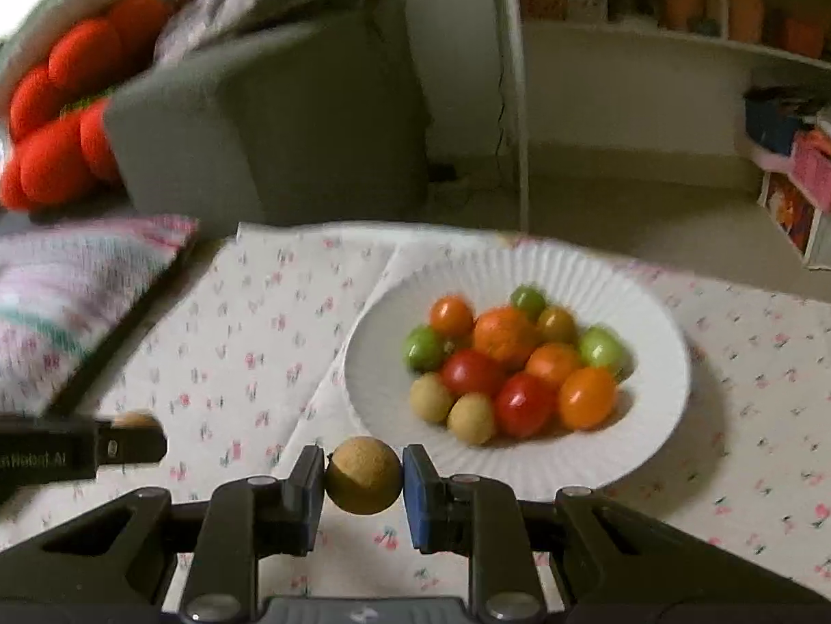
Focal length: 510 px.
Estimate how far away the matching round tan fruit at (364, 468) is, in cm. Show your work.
Physical size ≈ 2.1 cm
Edge pixels: (362, 515), (366, 437)
Apparent size = √((366 - 362)² + (515 - 437)²) = 78 px
Distance = focal length · physical size / apparent size = 510 · 2.1 / 78 = 13.7 cm
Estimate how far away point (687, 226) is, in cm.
97.9
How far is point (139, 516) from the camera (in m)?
0.078
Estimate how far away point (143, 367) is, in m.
0.403
